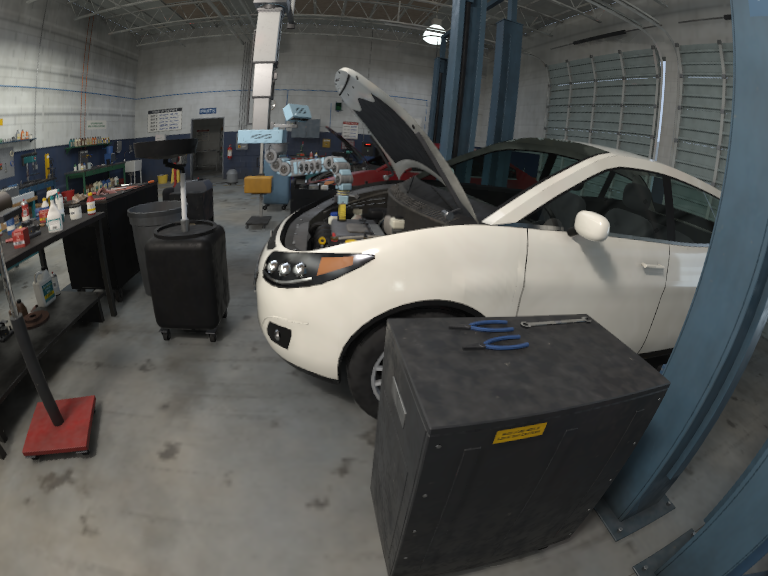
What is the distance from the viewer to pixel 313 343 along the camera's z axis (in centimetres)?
156.7

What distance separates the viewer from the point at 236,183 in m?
10.053

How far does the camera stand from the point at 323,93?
34.428ft

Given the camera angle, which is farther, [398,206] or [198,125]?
[198,125]

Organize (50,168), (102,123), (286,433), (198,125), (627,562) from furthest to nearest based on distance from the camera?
(198,125)
(102,123)
(50,168)
(286,433)
(627,562)

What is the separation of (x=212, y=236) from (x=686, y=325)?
2520mm

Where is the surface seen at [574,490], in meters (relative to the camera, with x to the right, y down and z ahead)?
(0.551, 0.585, 0.839)

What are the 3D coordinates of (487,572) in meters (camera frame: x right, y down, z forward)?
(0.384, 1.055, 1.022)

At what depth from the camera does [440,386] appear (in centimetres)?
71.7

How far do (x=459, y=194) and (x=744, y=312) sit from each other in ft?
3.984

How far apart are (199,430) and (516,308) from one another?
164.7cm

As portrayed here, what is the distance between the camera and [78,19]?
4943mm

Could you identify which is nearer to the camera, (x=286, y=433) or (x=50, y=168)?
(x=286, y=433)

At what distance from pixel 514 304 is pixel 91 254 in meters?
3.194

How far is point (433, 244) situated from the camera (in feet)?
4.774

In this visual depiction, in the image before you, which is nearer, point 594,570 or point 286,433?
point 594,570

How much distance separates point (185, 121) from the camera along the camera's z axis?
994.4cm

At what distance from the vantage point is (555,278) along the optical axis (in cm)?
156.6

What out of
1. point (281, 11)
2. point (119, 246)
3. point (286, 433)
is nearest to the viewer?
point (286, 433)

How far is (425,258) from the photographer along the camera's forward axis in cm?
145.3

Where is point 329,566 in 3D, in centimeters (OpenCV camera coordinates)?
(-19.6, 99.9, 102.9)

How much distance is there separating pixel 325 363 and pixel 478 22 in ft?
12.173

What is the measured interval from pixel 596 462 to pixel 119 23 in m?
13.304
